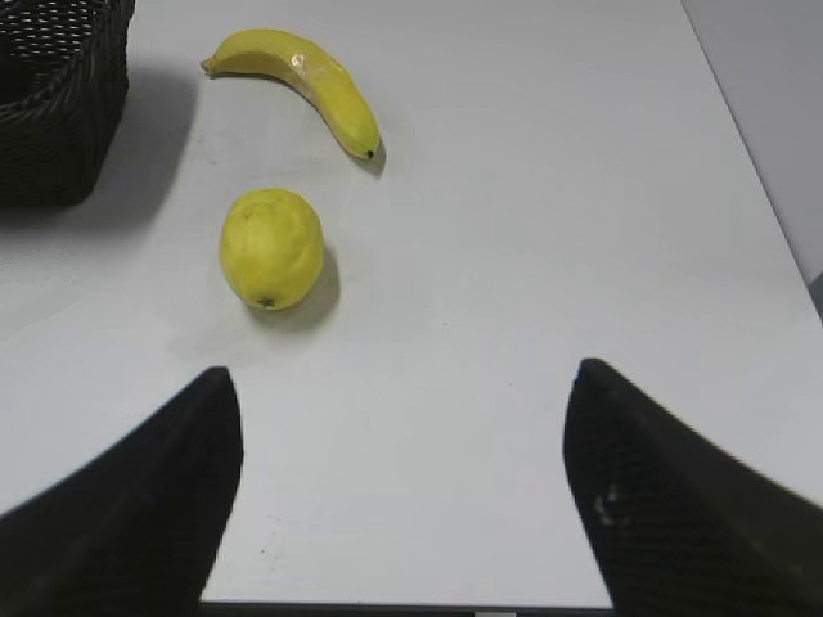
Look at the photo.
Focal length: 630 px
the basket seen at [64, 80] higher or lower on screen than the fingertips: Higher.
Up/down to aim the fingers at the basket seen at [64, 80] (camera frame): Up.
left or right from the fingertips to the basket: Left.
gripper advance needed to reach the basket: 30.1cm.
